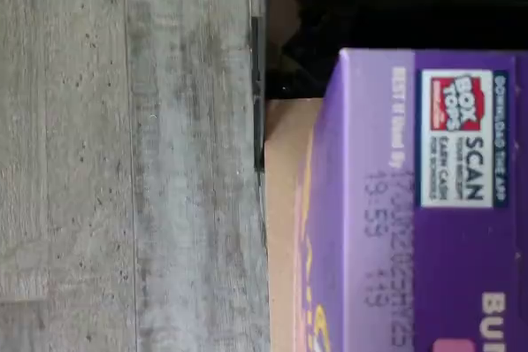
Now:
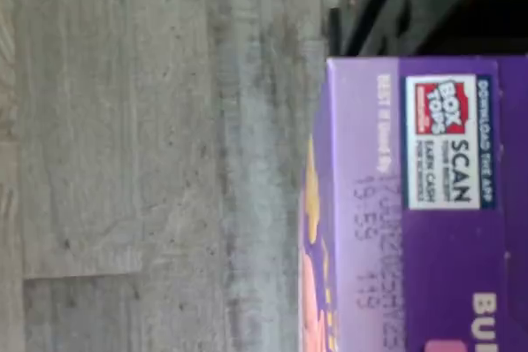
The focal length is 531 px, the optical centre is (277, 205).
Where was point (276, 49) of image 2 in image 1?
[198, 59]
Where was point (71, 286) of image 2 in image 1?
out of view
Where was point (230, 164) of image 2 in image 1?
[147, 181]
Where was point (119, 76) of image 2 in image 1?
[28, 86]
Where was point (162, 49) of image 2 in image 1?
[75, 57]
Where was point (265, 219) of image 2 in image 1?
[184, 241]
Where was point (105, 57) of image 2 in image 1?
[14, 66]
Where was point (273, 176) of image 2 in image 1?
[194, 194]
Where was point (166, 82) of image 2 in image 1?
[79, 93]
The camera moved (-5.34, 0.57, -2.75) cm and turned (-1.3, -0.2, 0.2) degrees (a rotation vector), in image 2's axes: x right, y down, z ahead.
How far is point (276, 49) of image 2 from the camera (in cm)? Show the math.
In image 1: (198, 59)
Lens distortion: small
Without the rotation = (198, 59) rotated by (1.3, 0.2, -0.2) degrees = (199, 46)
Parallax in x = 199 − 276 = -77 px
Pixels from centre = 199 − 277 = -78 px
Depth = (focal length × move right − pixels from centre × move ahead) / parallax = (531 × (-5.34) − (-78) × (-2.75)) / (-77) = (-2835.54 − 214.5) / (-77) = -3050.04 / (-77) = 39.6 cm
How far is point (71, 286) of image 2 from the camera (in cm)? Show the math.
In image 1: out of view, so can't triangulate
Estimated depth ≈ 38.5 cm
